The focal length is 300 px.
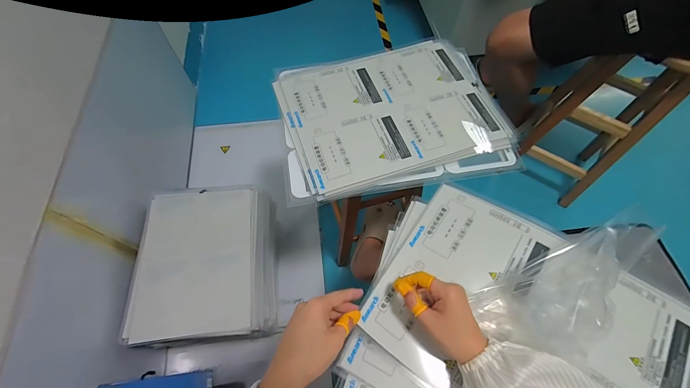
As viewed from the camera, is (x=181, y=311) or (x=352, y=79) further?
(x=181, y=311)

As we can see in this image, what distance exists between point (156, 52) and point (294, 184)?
3.141 feet

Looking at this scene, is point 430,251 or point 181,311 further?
point 181,311

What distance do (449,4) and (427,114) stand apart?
3.299 feet

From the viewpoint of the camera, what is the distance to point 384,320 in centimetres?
41.9

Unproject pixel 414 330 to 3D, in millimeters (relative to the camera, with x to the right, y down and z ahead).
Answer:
(96, 188, 418)

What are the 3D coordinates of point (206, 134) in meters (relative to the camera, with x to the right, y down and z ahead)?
(-0.623, -0.268, 1.368)

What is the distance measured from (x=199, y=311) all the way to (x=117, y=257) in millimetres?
258

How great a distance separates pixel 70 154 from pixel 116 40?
391 millimetres

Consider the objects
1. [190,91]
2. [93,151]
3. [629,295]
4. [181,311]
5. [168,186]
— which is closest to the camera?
[629,295]

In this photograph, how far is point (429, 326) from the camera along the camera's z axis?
0.364 metres

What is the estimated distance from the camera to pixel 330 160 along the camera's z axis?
546 millimetres

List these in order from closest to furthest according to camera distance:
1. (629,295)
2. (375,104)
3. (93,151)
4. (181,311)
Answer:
1. (629,295)
2. (375,104)
3. (93,151)
4. (181,311)

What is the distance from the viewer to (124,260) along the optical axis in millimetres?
808

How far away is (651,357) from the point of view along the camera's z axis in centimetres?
38.5

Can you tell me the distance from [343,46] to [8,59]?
1455mm

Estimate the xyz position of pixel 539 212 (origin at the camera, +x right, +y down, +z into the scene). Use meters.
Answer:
(0.860, 0.082, 1.344)

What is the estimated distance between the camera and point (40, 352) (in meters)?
0.578

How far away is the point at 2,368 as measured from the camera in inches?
20.15

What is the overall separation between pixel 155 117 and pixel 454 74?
3.185 ft

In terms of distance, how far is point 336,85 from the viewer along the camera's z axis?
24.57 inches

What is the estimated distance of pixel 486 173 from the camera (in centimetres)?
56.4

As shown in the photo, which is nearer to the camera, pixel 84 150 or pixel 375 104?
pixel 375 104
